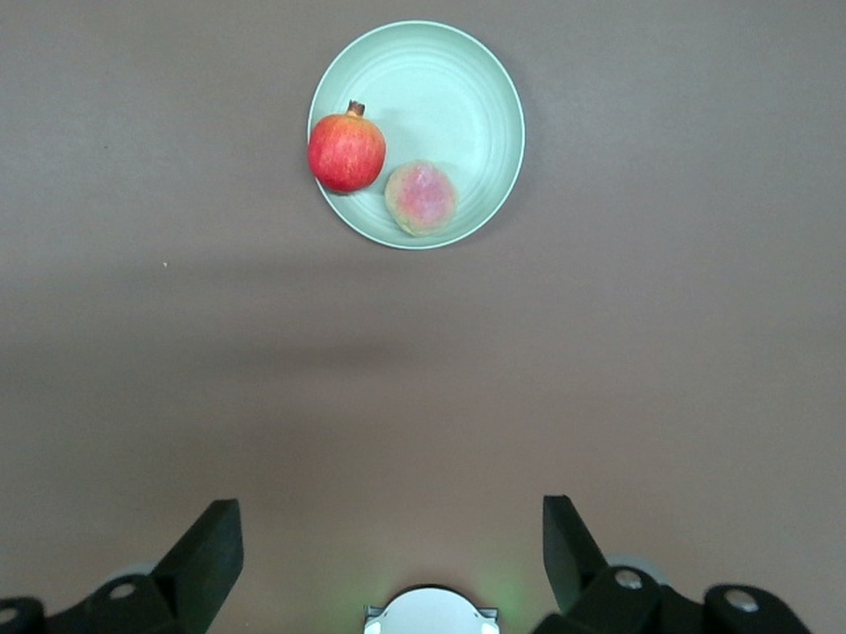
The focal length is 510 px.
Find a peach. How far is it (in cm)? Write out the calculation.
Position in the image: (421, 198)
Endpoints: (393, 171), (446, 224)
Size in the image = √((446 − 393)² + (224 − 171)²) = 75 px
Actual size ≈ 7.6 cm
Distance from the camera = focal length × actual size ÷ size in the image = 510 × 7.6 ÷ 75 = 51.7 cm
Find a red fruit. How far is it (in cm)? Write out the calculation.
Position in the image: (345, 144)
Endpoints: (324, 118), (368, 185)
Size in the image = √((368 − 324)² + (185 − 118)²) = 80 px
Actual size ≈ 7.6 cm
Distance from the camera = focal length × actual size ÷ size in the image = 510 × 7.6 ÷ 80 = 48.5 cm
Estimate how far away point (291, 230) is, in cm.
57.8
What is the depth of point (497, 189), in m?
0.548
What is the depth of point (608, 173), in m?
0.549
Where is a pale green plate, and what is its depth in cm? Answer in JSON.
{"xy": [442, 99], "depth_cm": 53.6}
